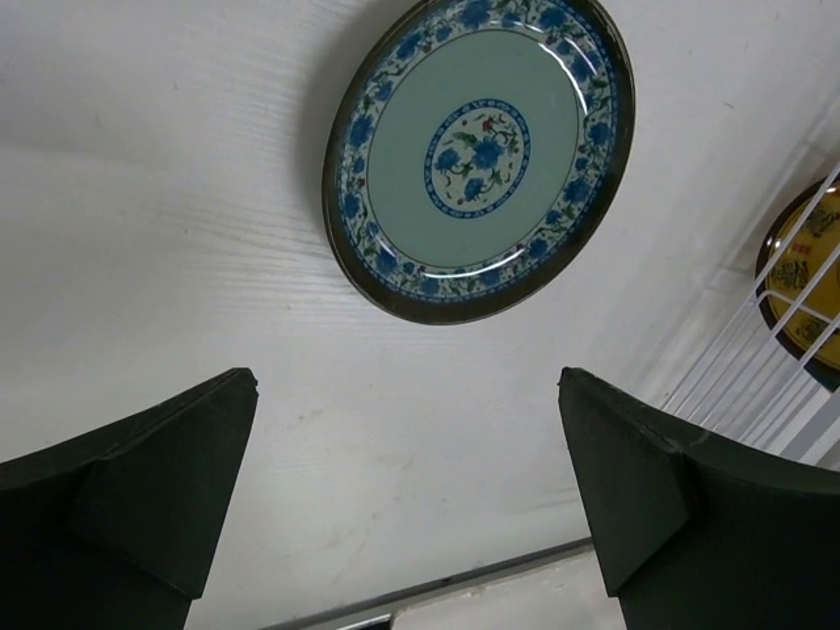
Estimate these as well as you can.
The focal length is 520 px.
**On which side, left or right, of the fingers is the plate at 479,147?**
Right

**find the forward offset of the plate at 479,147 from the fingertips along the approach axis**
~11.7cm

